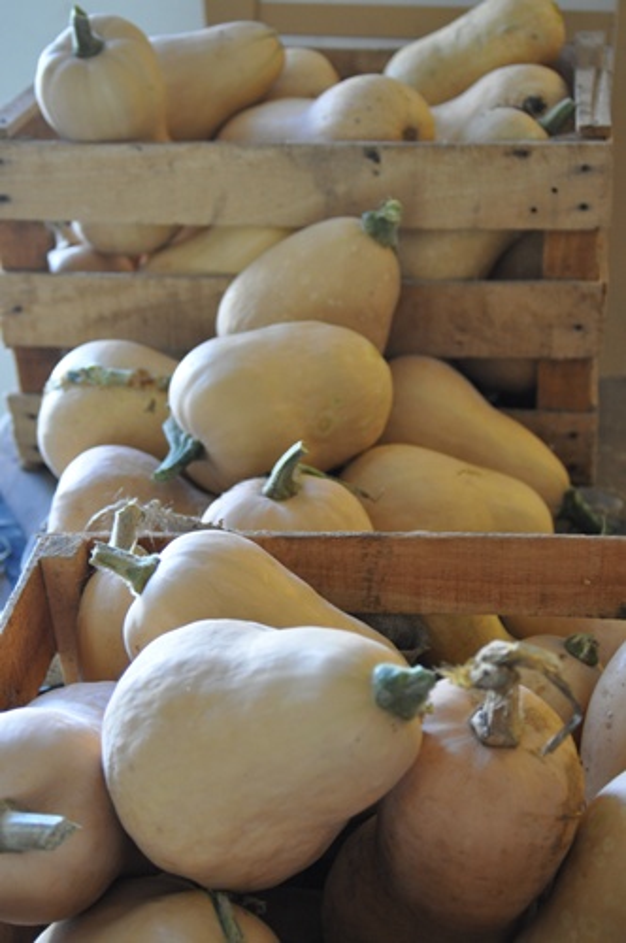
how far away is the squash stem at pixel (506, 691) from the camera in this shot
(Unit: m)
roughly 1.018 metres

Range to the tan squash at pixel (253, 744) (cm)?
roughly 99.7 centimetres

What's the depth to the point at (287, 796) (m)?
roughly 0.999 metres

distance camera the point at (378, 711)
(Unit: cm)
roughly 99.2 centimetres

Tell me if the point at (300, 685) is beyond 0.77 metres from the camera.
yep

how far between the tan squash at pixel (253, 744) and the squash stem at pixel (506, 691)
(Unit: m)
roughly 0.147 metres

